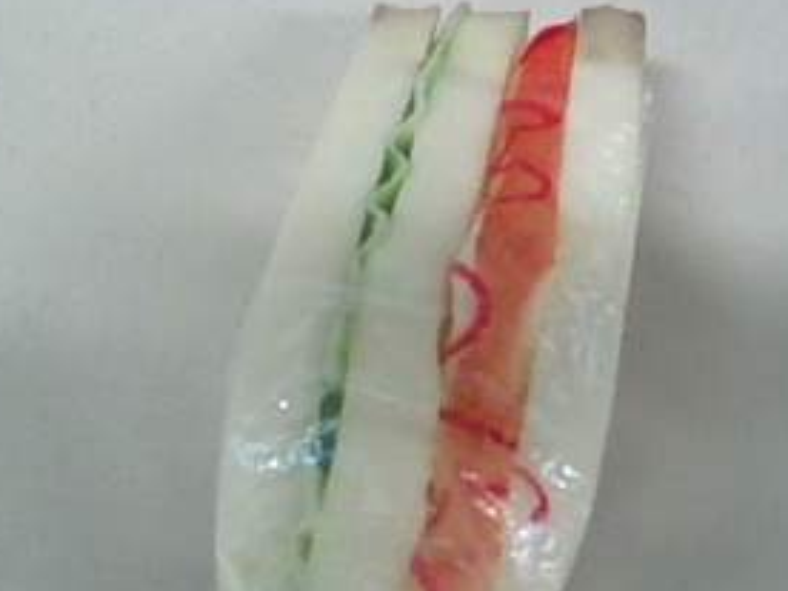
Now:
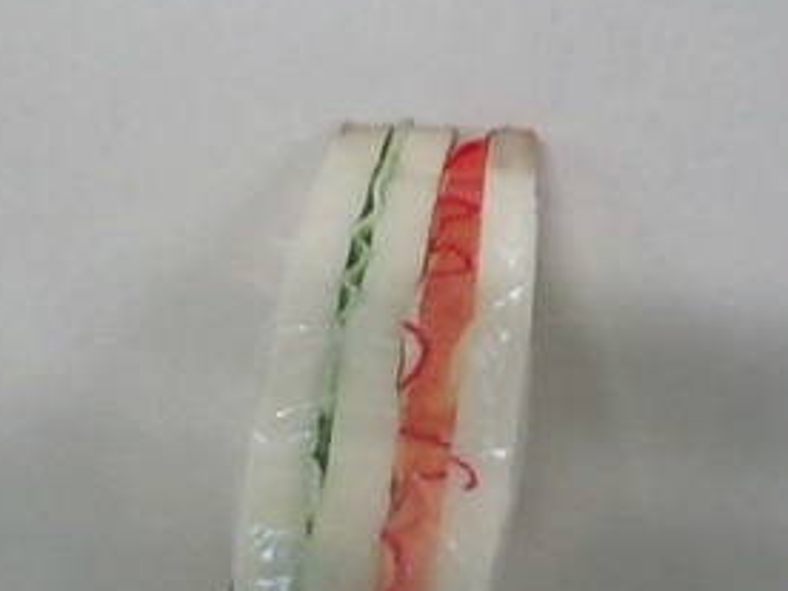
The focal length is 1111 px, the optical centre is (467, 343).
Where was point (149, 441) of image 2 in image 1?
[126, 471]
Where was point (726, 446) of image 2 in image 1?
out of view
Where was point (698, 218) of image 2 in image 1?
[773, 236]
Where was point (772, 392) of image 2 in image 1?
out of view
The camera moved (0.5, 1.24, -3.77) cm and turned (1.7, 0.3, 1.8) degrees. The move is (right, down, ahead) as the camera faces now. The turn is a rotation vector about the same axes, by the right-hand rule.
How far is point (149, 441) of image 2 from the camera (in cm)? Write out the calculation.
Same point in image 1: (126, 471)
Lens distortion: small
Corrected for the turn = (126, 471) rotated by (-1.7, -0.3, -1.8) degrees = (123, 516)
Parallax in y = 516 - 441 = 75 px
Pixels from centre = 516 - 343 = 173 px
Depth = (focal length * move down - pixels from centre * move ahead) / parallax = (1111 * 1.24 - 173 * (-3.77)) / 75 = (1377.64 - (-652.21)) / 75 = 2029.85 / 75 = 27.1 cm
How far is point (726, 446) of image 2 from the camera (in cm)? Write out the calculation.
Same point in image 1: out of view, so can't triangulate
Depth by eye ≈ 26.7 cm
